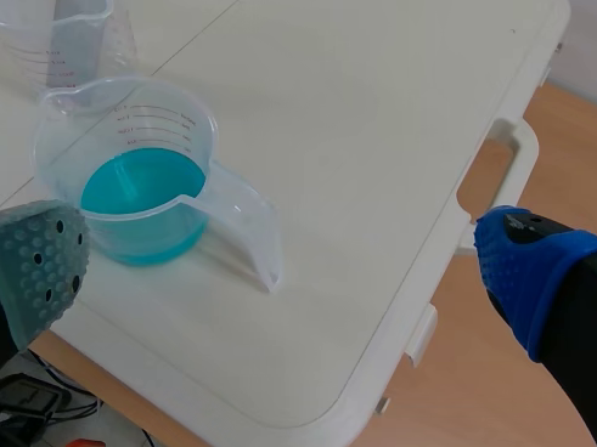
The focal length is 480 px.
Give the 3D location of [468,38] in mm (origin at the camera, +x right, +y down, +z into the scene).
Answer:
(164, -179, 444)

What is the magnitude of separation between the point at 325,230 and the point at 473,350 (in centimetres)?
28.7

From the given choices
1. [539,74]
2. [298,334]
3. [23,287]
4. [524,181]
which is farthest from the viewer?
[539,74]

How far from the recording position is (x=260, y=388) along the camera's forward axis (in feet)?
0.947

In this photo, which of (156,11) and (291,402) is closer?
(291,402)

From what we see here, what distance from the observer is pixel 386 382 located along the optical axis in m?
0.297

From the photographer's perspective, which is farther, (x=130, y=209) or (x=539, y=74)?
(x=539, y=74)

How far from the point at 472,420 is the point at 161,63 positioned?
18.09 inches

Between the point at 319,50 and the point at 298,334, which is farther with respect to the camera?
the point at 319,50

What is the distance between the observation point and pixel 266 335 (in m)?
0.303

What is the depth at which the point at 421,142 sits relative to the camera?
383 millimetres

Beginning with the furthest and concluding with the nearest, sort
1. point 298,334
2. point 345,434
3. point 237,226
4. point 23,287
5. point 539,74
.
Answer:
point 539,74 → point 298,334 → point 345,434 → point 237,226 → point 23,287

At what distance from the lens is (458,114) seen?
0.400 m

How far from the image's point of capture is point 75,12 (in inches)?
13.04

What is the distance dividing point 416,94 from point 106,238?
27.8cm

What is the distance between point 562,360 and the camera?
85mm

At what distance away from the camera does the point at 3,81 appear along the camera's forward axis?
1.241ft

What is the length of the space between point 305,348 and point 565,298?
23.1cm

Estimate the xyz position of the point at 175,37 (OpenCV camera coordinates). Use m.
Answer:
(-0.107, -0.163, 0.415)

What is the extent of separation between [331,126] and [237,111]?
3.01 inches

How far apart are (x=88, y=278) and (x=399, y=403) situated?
33.7 cm

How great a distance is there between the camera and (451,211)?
0.356 m

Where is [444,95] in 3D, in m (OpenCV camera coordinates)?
(0.128, -0.113, 0.408)
